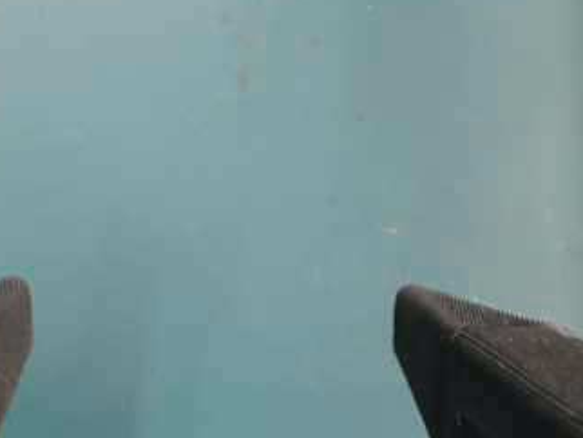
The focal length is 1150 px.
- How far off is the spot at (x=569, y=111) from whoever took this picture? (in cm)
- 25.0 cm
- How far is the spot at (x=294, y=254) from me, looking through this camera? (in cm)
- 23.0 cm
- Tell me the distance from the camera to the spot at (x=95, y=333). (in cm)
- 21.9 cm
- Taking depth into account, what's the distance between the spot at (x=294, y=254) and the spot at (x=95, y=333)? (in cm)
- 4.3 cm
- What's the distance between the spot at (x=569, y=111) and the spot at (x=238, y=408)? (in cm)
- 9.6 cm
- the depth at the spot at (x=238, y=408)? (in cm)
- 21.7 cm
